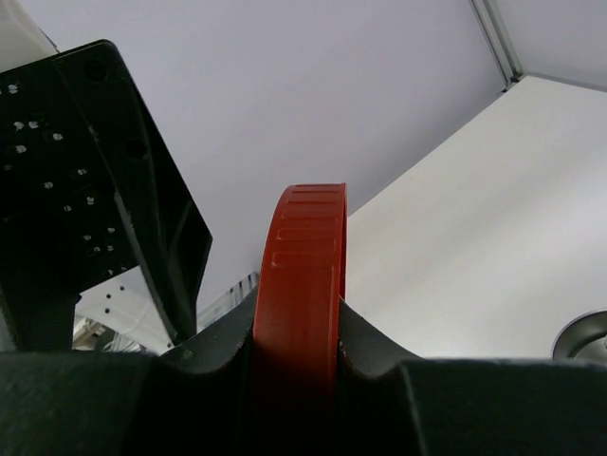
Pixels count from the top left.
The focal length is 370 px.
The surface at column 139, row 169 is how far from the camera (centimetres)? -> Its depth is about 14.4 cm.
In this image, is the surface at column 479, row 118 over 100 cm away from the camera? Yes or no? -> no
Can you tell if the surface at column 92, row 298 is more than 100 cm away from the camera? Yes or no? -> no
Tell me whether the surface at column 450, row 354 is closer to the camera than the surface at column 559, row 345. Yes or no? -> no
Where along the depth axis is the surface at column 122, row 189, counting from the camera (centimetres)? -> About 14.1 cm from the camera.
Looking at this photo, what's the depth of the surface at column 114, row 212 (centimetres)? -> Close to 17.5 cm.
